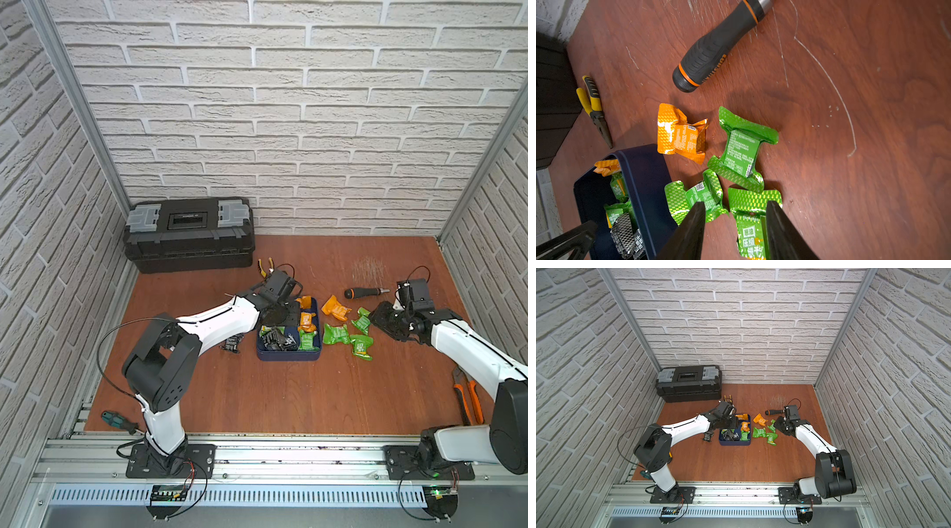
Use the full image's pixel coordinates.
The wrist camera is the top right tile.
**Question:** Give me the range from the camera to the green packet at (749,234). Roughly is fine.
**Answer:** Close to 15 centimeters.

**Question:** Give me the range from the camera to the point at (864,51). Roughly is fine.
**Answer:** Close to 12 centimeters.

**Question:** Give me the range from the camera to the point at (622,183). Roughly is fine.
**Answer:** Close to 26 centimeters.

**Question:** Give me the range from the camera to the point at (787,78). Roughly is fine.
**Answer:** Close to 14 centimeters.

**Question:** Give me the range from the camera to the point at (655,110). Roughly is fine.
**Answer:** Close to 24 centimeters.

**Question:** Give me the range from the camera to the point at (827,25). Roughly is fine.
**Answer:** Close to 13 centimeters.

